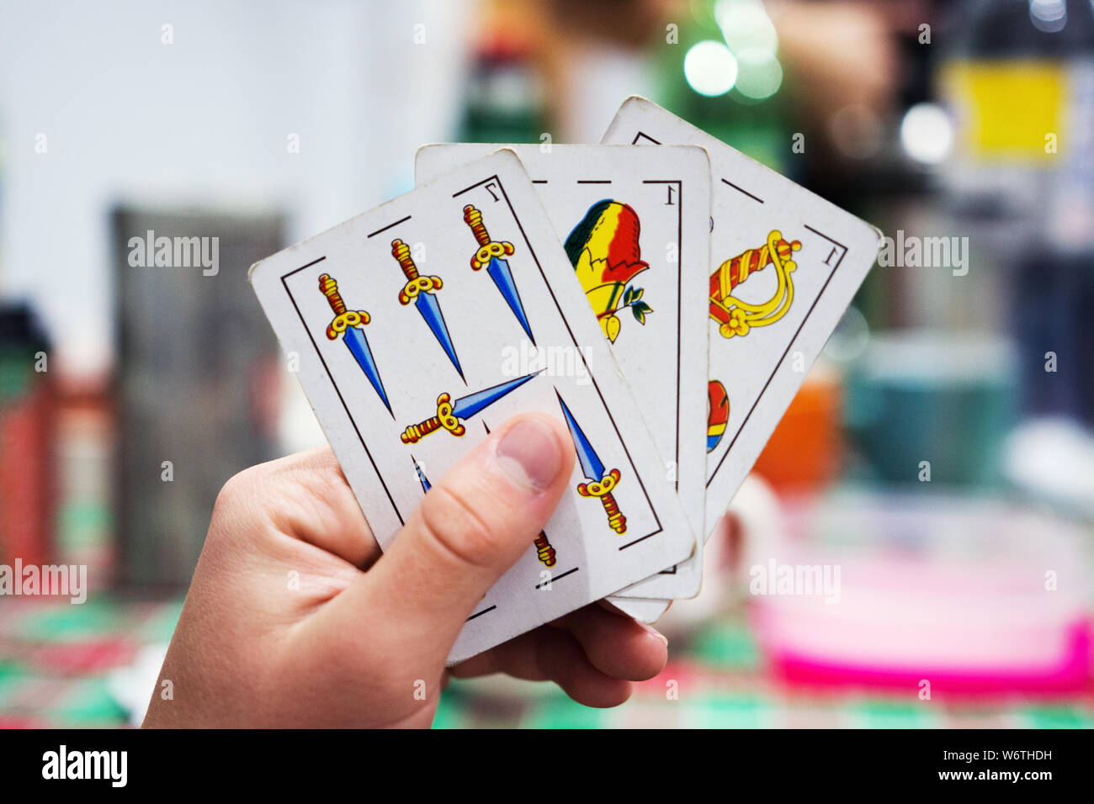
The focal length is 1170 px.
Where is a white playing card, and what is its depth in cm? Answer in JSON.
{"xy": [469, 361], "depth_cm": 25.2}
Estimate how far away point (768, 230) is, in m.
0.27
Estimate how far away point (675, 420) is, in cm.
26.3
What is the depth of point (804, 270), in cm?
27.4
